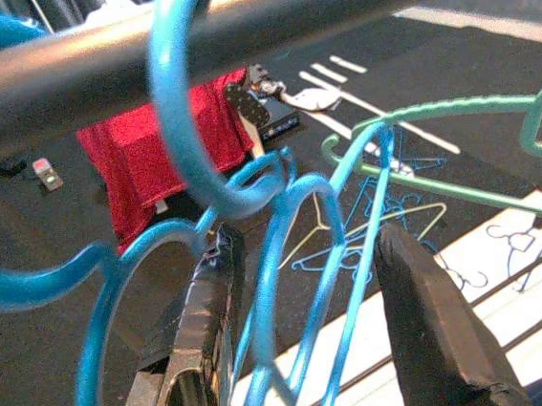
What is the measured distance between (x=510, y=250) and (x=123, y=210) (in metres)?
1.16

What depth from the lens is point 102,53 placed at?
7.6 centimetres

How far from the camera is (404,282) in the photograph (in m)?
0.08

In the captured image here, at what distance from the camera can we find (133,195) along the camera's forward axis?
49.20 inches

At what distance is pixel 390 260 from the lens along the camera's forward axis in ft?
0.30

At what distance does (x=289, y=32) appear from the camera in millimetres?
82

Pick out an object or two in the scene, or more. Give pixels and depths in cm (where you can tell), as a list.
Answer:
- rail [102, 66]: 7.7 cm
- blue hanger [275, 265]

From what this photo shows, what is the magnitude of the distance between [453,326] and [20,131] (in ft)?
0.30

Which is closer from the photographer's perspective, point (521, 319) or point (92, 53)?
point (92, 53)

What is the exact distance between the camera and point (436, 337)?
2.72 inches

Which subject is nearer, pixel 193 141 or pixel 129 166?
pixel 193 141

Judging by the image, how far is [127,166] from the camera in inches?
46.48

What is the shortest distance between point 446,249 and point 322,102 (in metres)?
0.98

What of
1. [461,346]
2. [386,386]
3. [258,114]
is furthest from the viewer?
[258,114]

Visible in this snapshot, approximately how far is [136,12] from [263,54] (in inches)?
1.05

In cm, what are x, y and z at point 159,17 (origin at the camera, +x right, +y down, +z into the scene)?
(-2.1, -3.6, 7.5)

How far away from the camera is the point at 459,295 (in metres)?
0.08

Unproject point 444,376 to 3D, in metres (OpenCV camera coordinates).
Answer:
(0.029, 0.030, 0.066)
